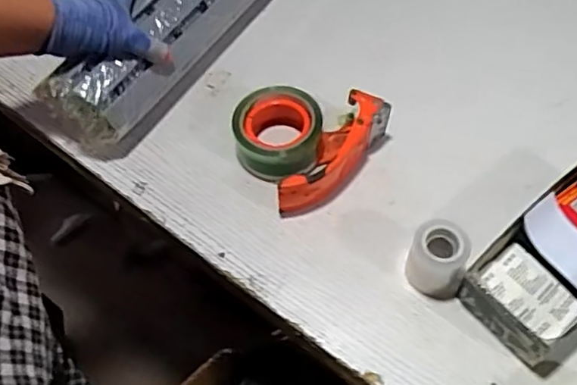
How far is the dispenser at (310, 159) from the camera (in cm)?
64.5
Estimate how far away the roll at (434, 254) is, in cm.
56.8
